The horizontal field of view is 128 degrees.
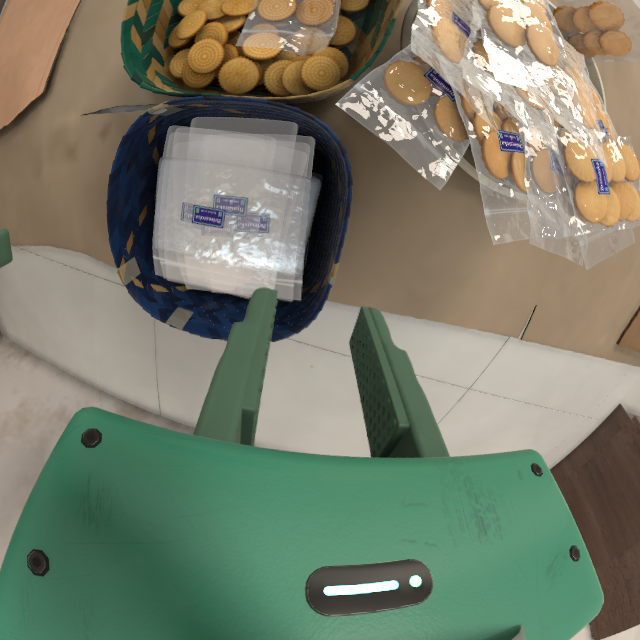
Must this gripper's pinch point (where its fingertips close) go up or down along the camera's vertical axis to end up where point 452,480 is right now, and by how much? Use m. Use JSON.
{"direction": "down", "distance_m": 0.038}

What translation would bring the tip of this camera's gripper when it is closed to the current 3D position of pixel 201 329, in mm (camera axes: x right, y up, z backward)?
(-125, -17, -146)

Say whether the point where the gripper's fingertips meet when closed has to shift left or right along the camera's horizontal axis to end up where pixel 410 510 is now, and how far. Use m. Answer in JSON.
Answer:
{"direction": "right", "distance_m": 0.018}

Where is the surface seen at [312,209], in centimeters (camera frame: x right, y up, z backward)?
(-0.7, 10.5, -26.0)

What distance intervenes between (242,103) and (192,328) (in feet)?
0.746

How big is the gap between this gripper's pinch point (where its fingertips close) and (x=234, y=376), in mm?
77

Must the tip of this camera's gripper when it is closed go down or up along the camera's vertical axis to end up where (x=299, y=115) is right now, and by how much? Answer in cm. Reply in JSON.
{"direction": "up", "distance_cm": 16.5}

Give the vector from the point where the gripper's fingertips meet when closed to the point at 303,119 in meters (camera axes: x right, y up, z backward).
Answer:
(-0.012, 0.170, -0.065)

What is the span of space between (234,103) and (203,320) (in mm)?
227

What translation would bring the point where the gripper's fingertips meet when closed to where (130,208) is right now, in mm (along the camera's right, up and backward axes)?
(-201, 113, -100)

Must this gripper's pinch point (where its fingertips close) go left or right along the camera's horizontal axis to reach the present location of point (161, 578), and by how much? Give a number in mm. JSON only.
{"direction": "left", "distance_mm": 18}

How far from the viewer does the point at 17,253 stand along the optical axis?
36.2 cm

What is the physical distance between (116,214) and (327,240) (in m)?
0.228

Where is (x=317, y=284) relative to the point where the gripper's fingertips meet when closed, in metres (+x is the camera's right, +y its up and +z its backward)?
(0.000, 0.032, -0.170)

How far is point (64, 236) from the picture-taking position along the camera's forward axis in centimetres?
34.9

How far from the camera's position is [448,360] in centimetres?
46.9

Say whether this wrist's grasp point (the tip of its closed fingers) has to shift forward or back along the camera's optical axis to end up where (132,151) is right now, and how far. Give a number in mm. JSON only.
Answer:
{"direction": "forward", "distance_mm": 62}

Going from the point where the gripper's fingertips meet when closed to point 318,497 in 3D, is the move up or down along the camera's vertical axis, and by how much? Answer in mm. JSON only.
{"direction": "down", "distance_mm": 35}

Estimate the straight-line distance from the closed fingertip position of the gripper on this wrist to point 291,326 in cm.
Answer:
16.1

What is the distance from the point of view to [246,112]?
218mm
